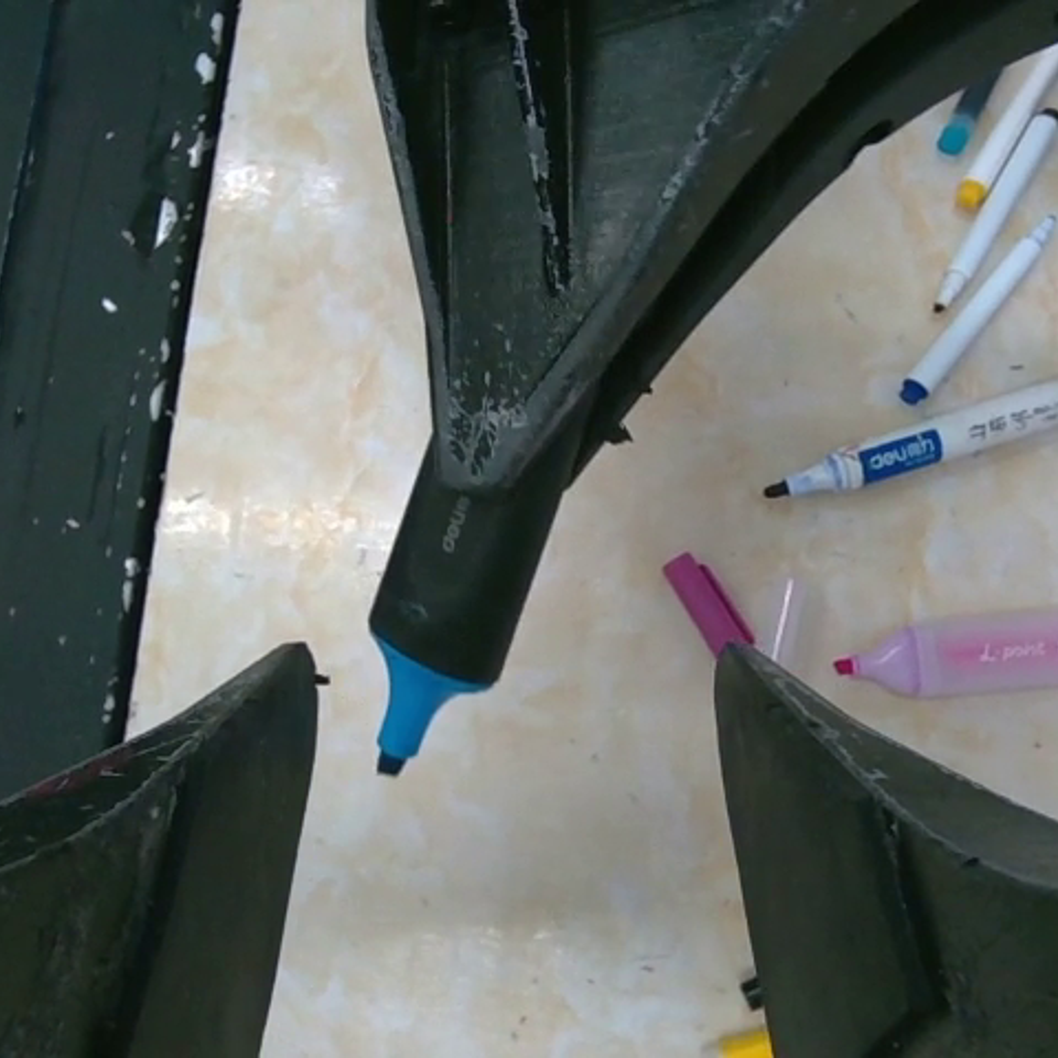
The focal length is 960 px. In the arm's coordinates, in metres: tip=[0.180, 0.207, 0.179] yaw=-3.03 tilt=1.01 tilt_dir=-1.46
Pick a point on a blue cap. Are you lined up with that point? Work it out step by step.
Blue cap: pixel (422, 688)
Where the gripper would land, going straight down: (518, 667)
Offset right in the picture ≈ -0.017 m
Offset up in the picture ≈ -0.004 m
Picture right, in the arm's axes = (cos(yaw), sin(yaw)) = (cos(-3.03), sin(-3.03)) = (-0.994, -0.111)
Picture up, in the arm's axes = (-sin(yaw), cos(yaw)) = (0.111, -0.994)
Move = offset right × picture right + offset up × picture up = -0.017 × (-0.994, -0.111) + (-0.004) × (0.111, -0.994) = (0.016, 0.006) m
Goal = tip + move = (0.180, 0.207) + (0.016, 0.006) = (0.196, 0.213) m
Distance to move = √(0.016² + 0.006²) = 0.017 m
Lined up (within 0.02 m)? 0.017 < 0.02, so yes
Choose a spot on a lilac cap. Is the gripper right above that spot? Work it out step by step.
Lilac cap: pixel (688, 574)
Where the gripper would land, going straight down: (518, 667)
Offset right in the picture ≈ 0.054 m
Offset up in the picture ≈ 0.030 m
Picture right, in the arm's axes = (cos(yaw), sin(yaw)) = (cos(-3.03), sin(-3.03)) = (-0.994, -0.111)
Picture up, in the arm's axes = (-sin(yaw), cos(yaw)) = (0.111, -0.994)
Move = offset right × picture right + offset up × picture up = 0.054 × (-0.994, -0.111) + 0.030 × (0.111, -0.994) = (-0.050, -0.036) m
Goal = tip + move = (0.180, 0.207) + (-0.050, -0.036) = (0.130, 0.171) m
Distance to move = √((-0.050)² + (-0.036)²) = 0.062 m
Lined up (within 0.02 m)? 0.062 ≥ 0.02, so no
